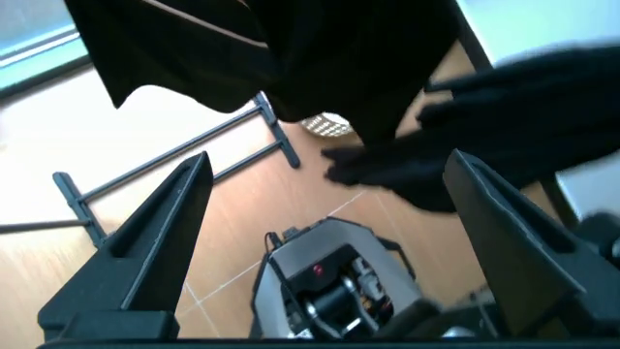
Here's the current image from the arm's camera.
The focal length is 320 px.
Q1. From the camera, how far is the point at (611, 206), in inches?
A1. It's about 49.8 inches away.

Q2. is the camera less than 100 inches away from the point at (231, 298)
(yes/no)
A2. Yes.

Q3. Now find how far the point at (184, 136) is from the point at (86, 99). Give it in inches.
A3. About 14.5 inches apart.

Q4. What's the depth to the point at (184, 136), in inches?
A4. That's 47.9 inches.

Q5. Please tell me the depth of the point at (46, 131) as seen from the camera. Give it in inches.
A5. Roughly 43.5 inches from the viewpoint.

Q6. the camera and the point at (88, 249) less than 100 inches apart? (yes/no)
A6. Yes.

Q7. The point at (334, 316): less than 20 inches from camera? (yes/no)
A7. No.

